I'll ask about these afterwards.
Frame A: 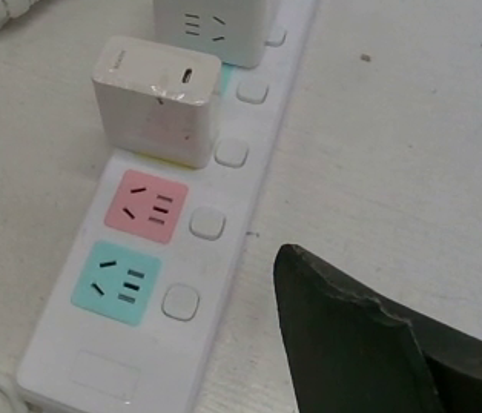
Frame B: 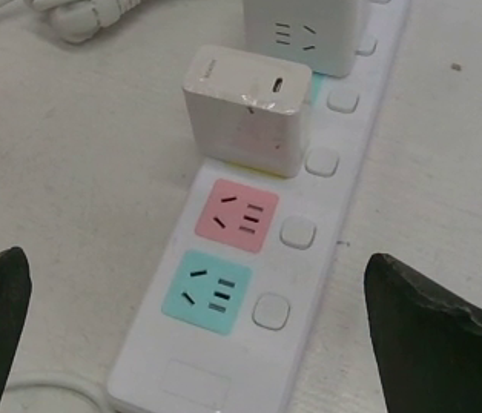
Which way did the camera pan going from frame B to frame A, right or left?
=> right
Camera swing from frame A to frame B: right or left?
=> left
